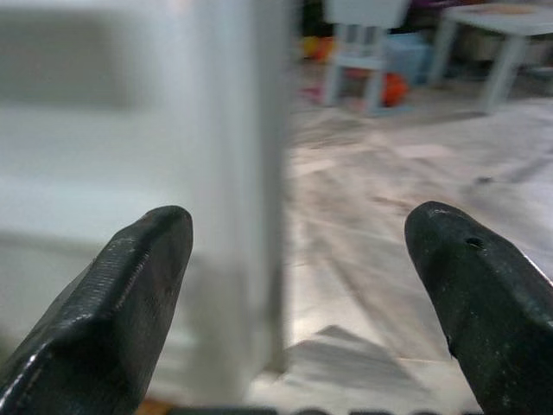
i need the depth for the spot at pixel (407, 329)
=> 944 mm
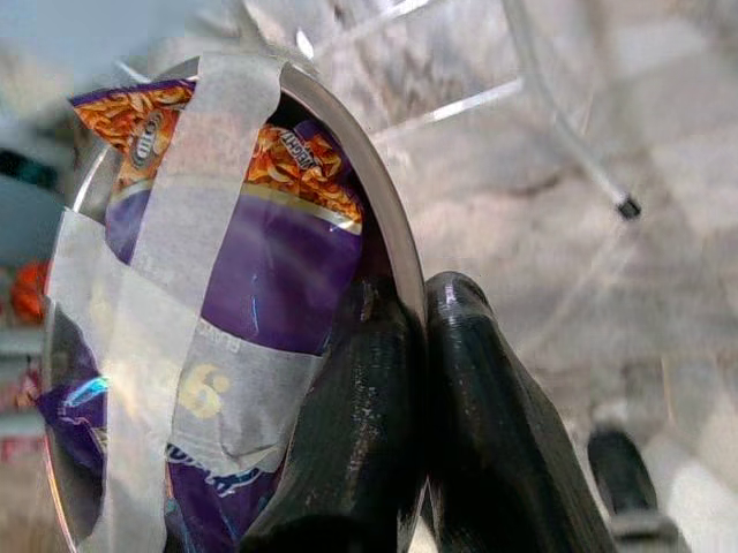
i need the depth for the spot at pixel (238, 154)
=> 109 mm
